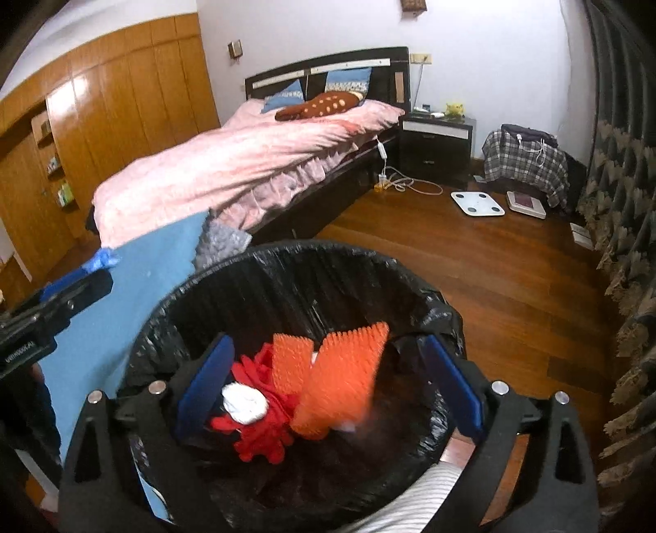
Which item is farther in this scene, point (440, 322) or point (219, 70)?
point (219, 70)

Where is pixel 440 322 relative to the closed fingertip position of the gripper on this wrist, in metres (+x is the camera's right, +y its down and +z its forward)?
(0.093, 0.009, 0.067)

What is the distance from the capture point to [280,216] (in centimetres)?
100.8

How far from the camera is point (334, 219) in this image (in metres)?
1.36

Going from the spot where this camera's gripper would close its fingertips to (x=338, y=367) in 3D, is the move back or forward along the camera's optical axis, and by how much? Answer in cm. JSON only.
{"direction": "forward", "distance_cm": 13.4}

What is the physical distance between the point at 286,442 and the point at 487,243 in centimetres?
120.5

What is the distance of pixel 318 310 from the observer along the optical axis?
354 millimetres

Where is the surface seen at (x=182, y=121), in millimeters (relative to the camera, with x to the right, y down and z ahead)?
(-1989, -2009, 2531)

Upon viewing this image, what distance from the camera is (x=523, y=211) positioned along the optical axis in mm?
1201

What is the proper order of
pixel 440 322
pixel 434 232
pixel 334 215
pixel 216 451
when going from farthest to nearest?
pixel 334 215
pixel 434 232
pixel 216 451
pixel 440 322

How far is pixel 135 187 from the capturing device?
0.71 m

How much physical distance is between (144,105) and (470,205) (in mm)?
3630

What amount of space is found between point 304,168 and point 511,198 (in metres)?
1.32

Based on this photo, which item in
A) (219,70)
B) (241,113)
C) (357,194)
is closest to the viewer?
(357,194)

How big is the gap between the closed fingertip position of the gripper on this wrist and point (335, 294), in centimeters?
21.2

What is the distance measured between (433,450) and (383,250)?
1.03 meters

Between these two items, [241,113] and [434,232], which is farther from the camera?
[241,113]

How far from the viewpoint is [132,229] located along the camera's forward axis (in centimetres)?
60.0

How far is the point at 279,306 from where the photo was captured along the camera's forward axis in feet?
1.15

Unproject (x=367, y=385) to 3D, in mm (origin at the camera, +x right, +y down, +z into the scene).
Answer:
(38, 116, 231)

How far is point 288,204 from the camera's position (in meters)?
1.04

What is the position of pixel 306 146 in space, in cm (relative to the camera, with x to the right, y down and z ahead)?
(-10.4, -55.0, 103.1)

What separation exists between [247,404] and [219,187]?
0.74 m

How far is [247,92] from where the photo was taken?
2336 millimetres

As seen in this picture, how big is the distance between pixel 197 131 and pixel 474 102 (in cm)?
334.0

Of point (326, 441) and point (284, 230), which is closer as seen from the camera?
point (326, 441)

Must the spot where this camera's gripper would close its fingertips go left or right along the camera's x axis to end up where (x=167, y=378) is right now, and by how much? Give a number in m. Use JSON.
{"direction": "left", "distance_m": 0.178}
